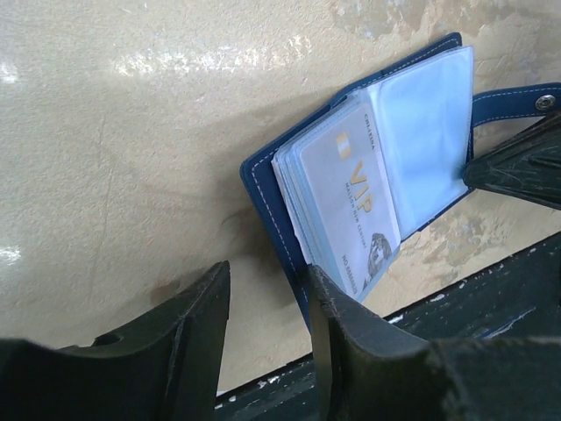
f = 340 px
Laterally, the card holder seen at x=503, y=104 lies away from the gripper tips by 5.5 inches to the right.
